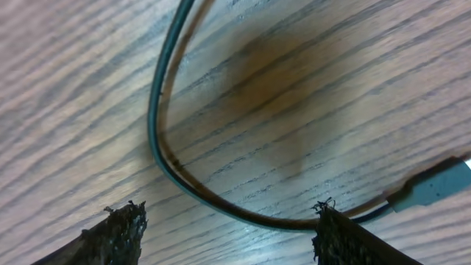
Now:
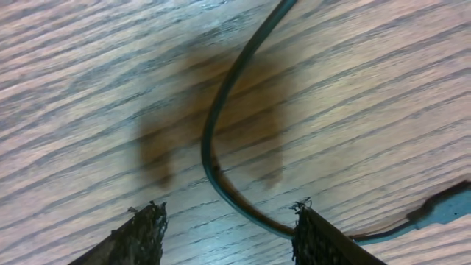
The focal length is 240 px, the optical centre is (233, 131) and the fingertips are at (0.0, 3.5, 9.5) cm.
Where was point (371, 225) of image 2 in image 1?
[347, 209]
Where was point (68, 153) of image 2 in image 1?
[51, 159]
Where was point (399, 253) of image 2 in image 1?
[384, 237]
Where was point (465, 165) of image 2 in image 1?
[449, 140]
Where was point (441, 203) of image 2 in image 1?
[420, 184]
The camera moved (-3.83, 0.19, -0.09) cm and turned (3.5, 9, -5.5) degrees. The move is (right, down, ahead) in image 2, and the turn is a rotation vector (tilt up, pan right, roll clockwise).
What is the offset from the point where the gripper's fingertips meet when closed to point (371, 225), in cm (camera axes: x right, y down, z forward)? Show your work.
Match in image 1: (347, 209)
Lens distortion: small
Corrected for the turn = (347, 209) rotated by (-3.5, -9, 5.5) degrees = (297, 229)
Disparity in x = 297 − 371 = -74 px
Pixels from centre = 297 − 233 = 64 px
Depth = (focal length × move right − pixels from centre × move ahead) / disparity = (240 × (-3.83) − 64 × (-0.09)) / (-74) = (-919.2 − (-5.76)) / (-74) = -913.44 / (-74) = 12.3 cm
Right of the camera ≈ 7.2 cm
Down from the camera ≈ 4.9 cm
From the fingertips = (right, down, depth) − fingertips = (7.2, 4.9, 12.3) − (0.0, 3.5, 9.5) = (7.2, 1.4, 2.8) cm
Between the fingers? no
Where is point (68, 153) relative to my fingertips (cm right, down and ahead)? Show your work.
Match in image 1: (51, 159)
Lens distortion: small
Corrected for the turn = (51, 159) rotated by (-3.5, -9, 5.5) degrees = (-22, 157)
Disparity in x = -22 − 68 = -90 px
Pixels from centre = -22 − 233 = -255 px
Depth = (focal length × move right − pixels from centre × move ahead) / disparity = (240 × (-3.83) − (-255) × (-0.09)) / (-90) = (-919.2 − 22.95) / (-90) = -942.15 / (-90) = 10.5 cm
Right of the camera = (x − centre x) × depth / focal length = (68 − 233) × 10.5 / 240 = -7.2 cm
Down from the camera = (y − centre y) × depth / focal length = (153 − 131) × 10.5 / 240 = 1.0 cm
From the fingertips = (right, down, depth) − fingertips = (-7.2, 1.0, 10.5) − (0.0, 3.5, 9.5) = (-7.2, -2.5, 1.0) cm
Between the fingers? no
